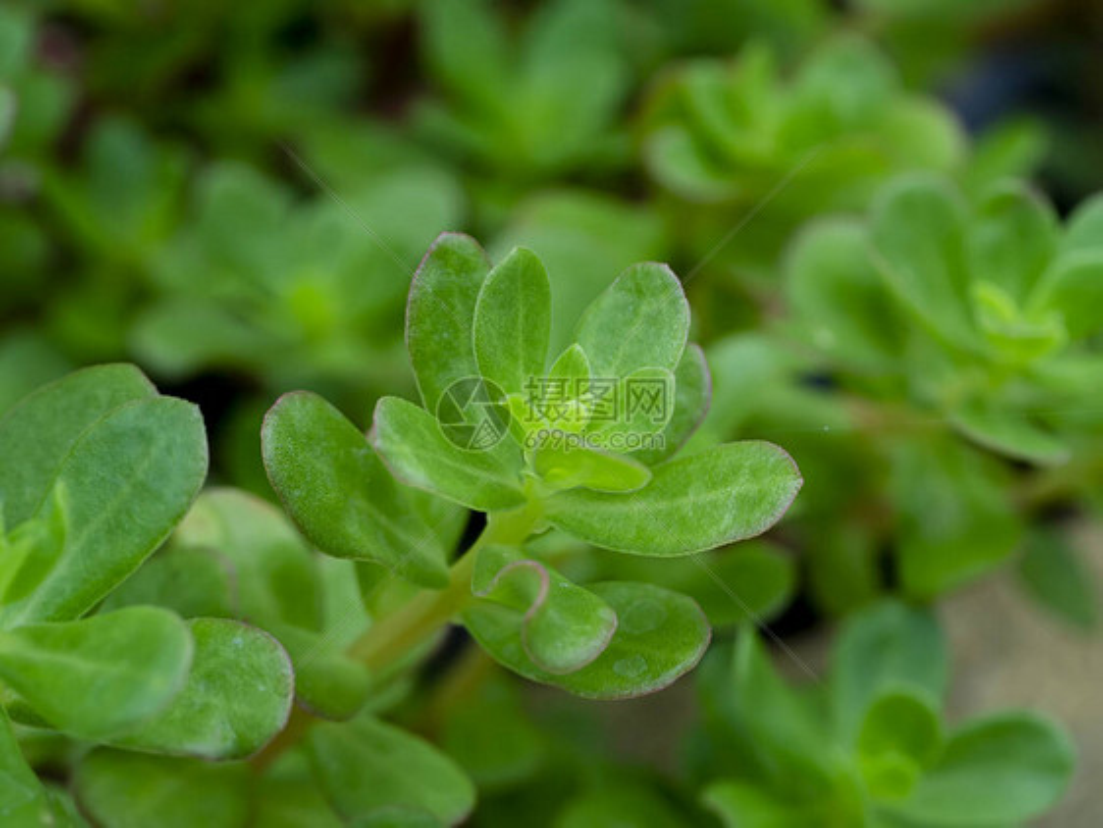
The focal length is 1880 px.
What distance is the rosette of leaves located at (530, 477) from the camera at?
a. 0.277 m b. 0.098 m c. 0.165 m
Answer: c
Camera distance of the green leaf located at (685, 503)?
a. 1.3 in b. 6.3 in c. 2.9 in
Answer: b
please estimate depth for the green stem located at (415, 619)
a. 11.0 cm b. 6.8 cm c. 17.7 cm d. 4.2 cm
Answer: c
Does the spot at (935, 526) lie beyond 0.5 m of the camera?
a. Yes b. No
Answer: b
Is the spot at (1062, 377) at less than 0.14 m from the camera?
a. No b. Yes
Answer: a
